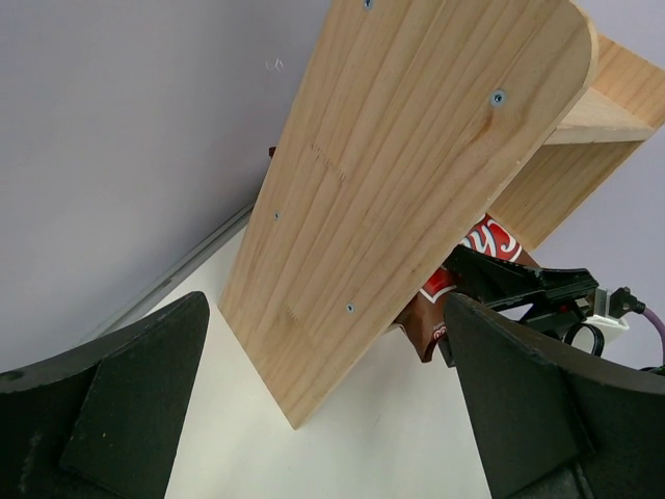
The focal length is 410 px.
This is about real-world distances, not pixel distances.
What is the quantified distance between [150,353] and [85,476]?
31 millimetres

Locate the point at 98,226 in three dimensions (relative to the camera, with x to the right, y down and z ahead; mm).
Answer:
(-240, -28, 408)

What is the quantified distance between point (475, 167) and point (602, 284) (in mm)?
646

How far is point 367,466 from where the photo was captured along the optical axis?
499 millimetres

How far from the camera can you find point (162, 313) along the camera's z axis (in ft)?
0.392

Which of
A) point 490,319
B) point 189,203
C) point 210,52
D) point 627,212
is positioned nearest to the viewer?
point 490,319

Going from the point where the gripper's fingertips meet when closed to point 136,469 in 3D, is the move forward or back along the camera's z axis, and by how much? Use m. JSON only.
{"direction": "back", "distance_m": 0.054}

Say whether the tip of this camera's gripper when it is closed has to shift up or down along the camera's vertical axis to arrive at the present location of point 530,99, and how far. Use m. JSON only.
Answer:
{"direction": "up", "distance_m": 0.109}

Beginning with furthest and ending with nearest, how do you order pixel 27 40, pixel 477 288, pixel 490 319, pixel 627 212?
pixel 627 212, pixel 477 288, pixel 27 40, pixel 490 319

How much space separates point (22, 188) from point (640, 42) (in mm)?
743

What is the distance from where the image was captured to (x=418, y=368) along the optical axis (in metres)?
0.648

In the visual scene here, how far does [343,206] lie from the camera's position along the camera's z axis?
35.9 centimetres

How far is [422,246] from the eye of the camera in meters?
0.308

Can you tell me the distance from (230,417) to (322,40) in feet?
1.349

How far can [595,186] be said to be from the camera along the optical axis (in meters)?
0.546

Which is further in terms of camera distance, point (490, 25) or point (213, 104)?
point (213, 104)

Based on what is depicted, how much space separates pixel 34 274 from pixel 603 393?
0.433 meters

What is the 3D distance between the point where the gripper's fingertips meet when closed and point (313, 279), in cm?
26.1

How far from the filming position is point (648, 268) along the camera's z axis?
2.317ft

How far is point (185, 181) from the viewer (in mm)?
520

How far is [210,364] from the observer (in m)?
0.509

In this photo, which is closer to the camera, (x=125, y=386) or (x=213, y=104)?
(x=125, y=386)

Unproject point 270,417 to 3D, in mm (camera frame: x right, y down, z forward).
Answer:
(-78, 201, 493)

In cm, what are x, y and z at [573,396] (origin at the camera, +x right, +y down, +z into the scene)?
(4.4, 2.6, 7.3)

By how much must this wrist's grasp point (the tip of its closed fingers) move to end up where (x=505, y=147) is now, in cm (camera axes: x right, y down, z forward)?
(10.8, -8.5, 10.1)

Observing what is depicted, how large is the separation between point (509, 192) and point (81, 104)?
570 millimetres
